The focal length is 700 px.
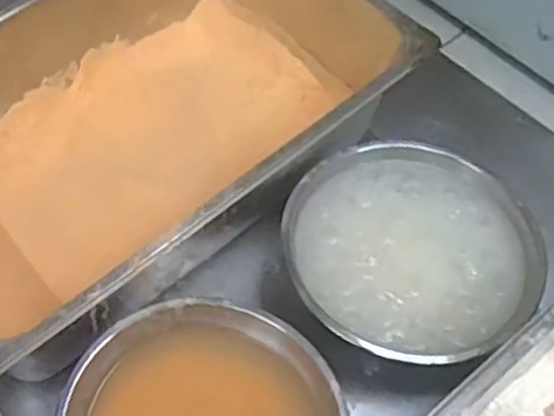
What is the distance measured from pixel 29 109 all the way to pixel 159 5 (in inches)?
7.97

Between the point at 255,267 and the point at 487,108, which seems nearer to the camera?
the point at 255,267

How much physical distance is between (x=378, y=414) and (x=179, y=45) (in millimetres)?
482

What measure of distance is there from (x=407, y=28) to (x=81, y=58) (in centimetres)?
35.8

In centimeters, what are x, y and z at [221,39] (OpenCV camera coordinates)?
(-7.0, -20.1, 86.4)

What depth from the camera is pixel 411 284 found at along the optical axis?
67.1 cm

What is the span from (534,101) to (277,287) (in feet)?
5.33

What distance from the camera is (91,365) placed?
577 millimetres

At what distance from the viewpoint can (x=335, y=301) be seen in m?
0.65

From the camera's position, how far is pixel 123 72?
0.81 m

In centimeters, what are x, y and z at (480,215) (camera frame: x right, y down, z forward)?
(19.2, 0.9, 71.5)

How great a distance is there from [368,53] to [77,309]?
40.7cm

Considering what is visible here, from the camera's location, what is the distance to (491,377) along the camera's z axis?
53.0cm

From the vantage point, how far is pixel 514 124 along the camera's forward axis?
34.84 inches

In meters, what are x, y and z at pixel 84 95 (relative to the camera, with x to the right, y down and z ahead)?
(-0.222, -0.128, 0.795)

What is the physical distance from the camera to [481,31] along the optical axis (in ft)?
6.96

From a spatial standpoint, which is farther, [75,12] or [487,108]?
[487,108]

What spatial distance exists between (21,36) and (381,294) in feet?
1.49

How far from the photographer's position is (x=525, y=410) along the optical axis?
2.012ft

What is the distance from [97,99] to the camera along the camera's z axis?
79.6cm
